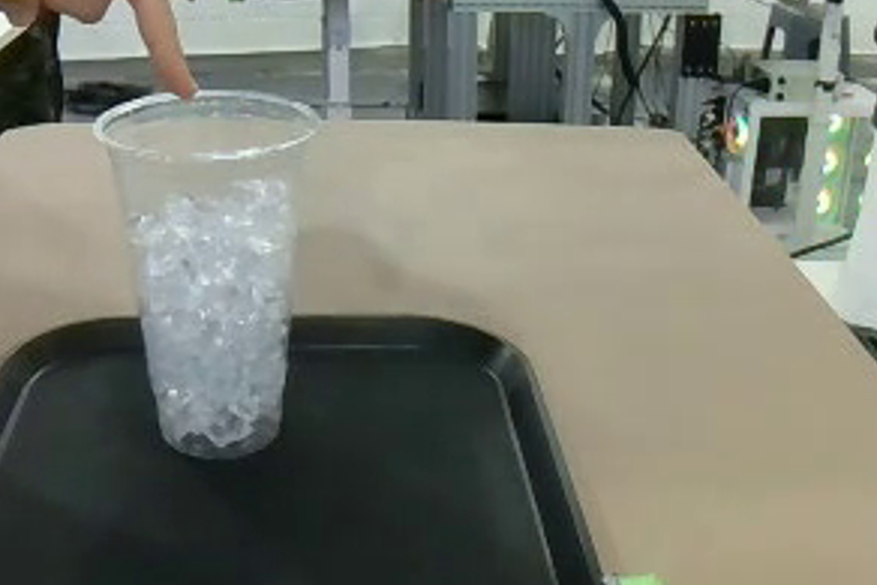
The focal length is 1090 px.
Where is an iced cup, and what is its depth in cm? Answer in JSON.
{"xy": [208, 163], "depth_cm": 40.8}
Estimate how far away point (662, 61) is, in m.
2.51
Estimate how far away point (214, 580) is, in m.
0.41
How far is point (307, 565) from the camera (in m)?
0.42
